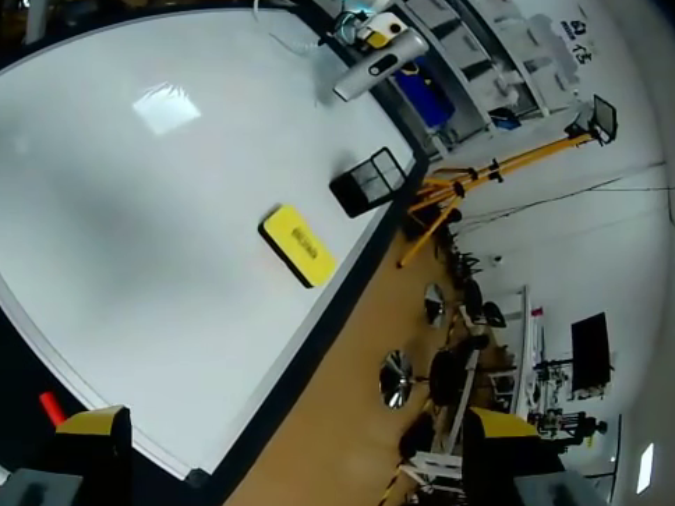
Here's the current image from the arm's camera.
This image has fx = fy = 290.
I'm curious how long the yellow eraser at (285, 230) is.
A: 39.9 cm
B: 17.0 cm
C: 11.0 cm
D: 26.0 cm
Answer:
C
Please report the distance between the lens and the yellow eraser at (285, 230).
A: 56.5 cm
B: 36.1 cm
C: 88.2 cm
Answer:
B
